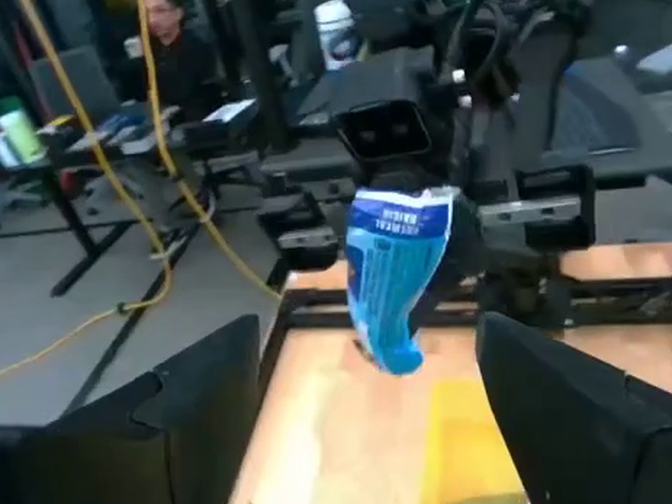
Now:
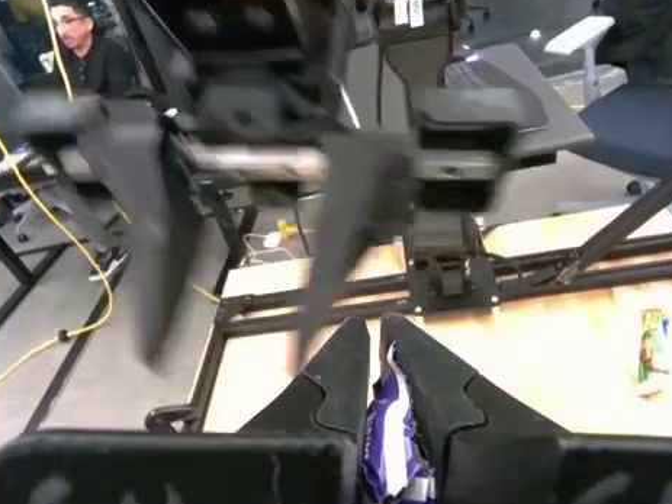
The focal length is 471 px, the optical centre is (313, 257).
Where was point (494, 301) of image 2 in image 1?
[567, 324]
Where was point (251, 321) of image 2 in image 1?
[315, 315]
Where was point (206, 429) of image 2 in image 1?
[264, 414]
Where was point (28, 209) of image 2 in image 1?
[99, 185]
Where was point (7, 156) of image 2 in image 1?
[90, 133]
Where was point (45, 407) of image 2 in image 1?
[100, 372]
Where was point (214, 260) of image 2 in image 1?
[269, 251]
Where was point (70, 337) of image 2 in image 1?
[127, 310]
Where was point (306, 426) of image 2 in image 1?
on the gripper
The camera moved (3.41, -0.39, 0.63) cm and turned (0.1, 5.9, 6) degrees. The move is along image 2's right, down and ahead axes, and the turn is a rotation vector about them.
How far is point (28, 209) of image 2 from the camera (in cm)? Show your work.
In image 1: (99, 185)
Lens distortion: small
Corrected for the turn = (99, 185) rotated by (-0.1, -5.9, -6) degrees = (31, 209)
Disparity in x = 31 - 28 = 3 px, too small to triangulate
Depth ≈ 386.8 cm
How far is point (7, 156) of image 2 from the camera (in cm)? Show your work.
In image 1: (90, 133)
Lens distortion: small
Corrected for the turn = (90, 133) rotated by (-0.1, -5.9, -6) degrees = (15, 155)
Disparity in x = 15 - 7 = 8 px, too small to triangulate
Depth ≈ 221.6 cm
